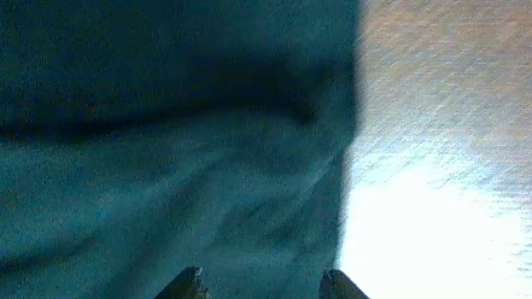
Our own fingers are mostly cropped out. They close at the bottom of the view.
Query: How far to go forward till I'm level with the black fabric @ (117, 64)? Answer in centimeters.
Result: Looking down the gripper's axis, the fingertips are behind the black fabric @ (117, 64) by 5.2 cm.
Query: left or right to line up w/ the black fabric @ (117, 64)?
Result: The black fabric @ (117, 64) lies to the gripper's left.
